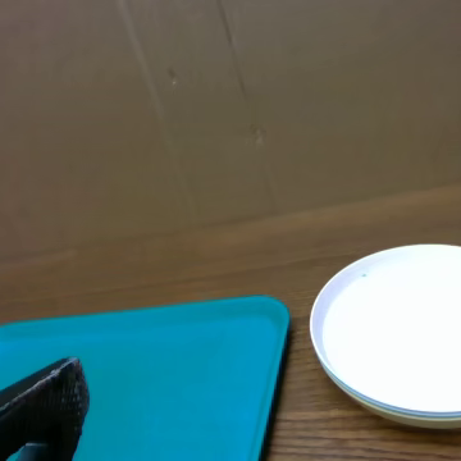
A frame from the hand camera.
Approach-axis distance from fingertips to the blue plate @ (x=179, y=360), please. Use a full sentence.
Projected onto the approach axis, the distance from the fingertips to the blue plate @ (x=179, y=360) comes to 23.7 centimeters.
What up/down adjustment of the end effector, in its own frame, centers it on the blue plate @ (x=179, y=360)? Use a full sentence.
The TCP, moving up or down in the gripper frame to center on the blue plate @ (x=179, y=360), needs to go 20.8 centimeters down.
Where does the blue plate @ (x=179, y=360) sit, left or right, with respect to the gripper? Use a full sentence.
The blue plate @ (x=179, y=360) is positioned to the gripper's left.
